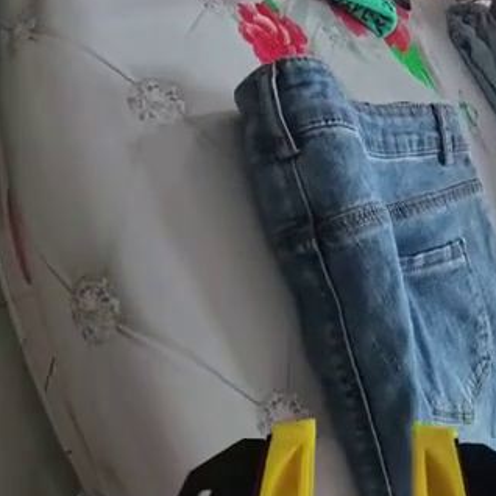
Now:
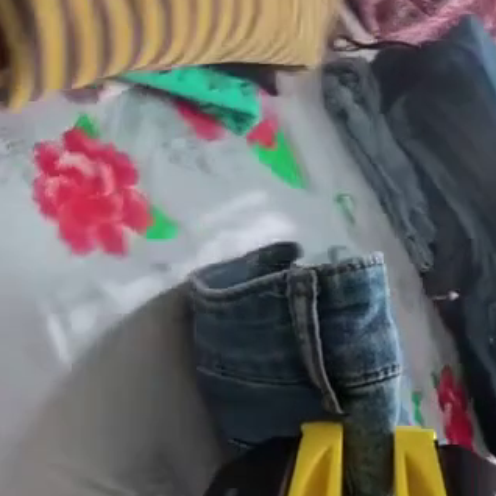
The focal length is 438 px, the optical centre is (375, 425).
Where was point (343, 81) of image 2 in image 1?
[466, 20]
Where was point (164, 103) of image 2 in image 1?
[323, 3]
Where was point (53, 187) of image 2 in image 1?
[250, 29]
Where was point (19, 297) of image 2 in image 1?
[224, 73]
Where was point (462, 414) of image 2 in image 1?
out of view
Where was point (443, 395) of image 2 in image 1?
out of view
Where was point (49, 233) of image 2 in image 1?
[245, 49]
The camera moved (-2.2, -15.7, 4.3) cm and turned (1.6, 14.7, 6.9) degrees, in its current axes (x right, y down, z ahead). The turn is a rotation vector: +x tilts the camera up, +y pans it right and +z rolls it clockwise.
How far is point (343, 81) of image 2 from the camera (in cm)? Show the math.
Match in image 1: (466, 20)
Lens distortion: too large to triangulate
Depth by eye ≈ 51.0 cm
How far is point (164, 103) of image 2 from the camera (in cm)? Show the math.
Match in image 1: (323, 3)
Lens distortion: too large to triangulate
Depth by eye ≈ 25.6 cm
